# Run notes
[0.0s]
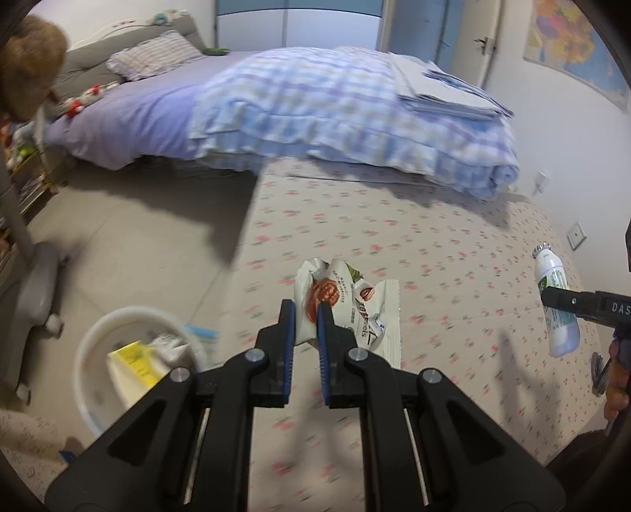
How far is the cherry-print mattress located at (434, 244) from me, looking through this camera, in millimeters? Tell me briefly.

The depth is 330 millimeters.

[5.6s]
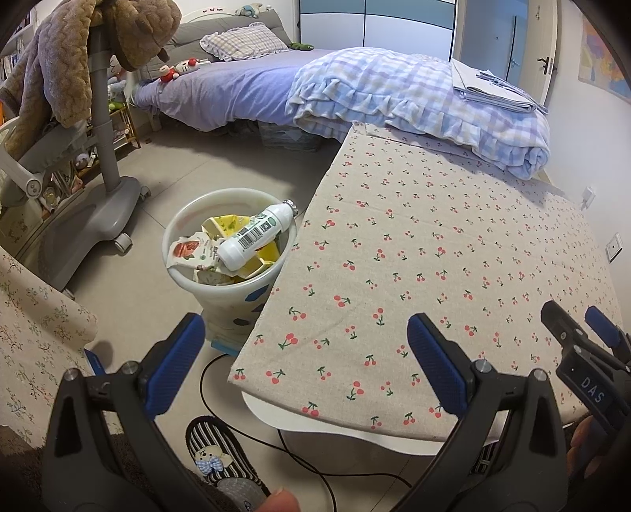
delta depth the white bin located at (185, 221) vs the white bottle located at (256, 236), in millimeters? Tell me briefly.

53 millimeters more distance.

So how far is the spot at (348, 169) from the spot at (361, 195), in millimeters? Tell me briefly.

Best guess: 71 millimeters.

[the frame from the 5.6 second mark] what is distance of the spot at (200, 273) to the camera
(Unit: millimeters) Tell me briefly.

It's about 280 millimeters away.

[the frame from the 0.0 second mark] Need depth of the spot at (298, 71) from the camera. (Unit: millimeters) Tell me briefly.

Looks like 385 millimeters.

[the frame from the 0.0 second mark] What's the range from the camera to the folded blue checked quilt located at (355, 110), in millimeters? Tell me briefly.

362 millimeters or so.

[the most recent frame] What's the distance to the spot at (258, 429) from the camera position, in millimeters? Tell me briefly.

It's about 381 millimeters away.

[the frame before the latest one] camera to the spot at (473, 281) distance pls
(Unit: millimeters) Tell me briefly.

It's 291 millimeters away.

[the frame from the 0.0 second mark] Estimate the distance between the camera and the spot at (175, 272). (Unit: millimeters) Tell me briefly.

Around 611 millimeters.

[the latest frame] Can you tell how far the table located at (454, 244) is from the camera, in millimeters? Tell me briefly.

286 millimeters, roughly.

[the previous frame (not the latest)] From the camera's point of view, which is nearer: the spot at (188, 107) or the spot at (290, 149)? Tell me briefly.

The spot at (290, 149) is in front.

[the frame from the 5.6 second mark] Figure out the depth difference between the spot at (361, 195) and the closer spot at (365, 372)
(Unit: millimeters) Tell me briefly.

156 millimeters behind.

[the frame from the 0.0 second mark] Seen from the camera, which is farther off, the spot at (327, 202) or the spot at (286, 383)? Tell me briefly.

The spot at (327, 202) is further.

